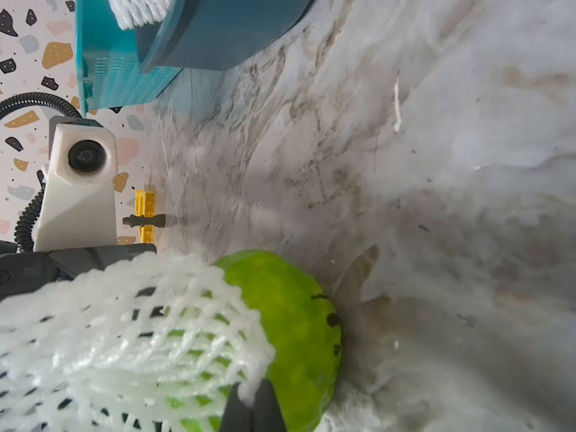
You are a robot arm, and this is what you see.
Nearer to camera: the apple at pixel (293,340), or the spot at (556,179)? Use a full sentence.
The nearer to the camera, of the apple at pixel (293,340) and the spot at (556,179), is the spot at (556,179).
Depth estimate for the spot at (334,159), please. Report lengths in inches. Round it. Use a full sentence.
The estimated depth of the spot at (334,159) from the camera is 6 in.
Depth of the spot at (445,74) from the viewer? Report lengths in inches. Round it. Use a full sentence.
Looking through the camera, the spot at (445,74) is about 4 in away.
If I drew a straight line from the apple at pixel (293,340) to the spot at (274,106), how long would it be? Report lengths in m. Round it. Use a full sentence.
The spot at (274,106) lies at a distance from the apple at pixel (293,340) of about 0.12 m.
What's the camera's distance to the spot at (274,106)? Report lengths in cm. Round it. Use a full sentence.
The z-distance from the camera to the spot at (274,106) is 19 cm.
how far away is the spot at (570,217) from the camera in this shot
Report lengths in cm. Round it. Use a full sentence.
The distance between the lens and the spot at (570,217) is 8 cm.
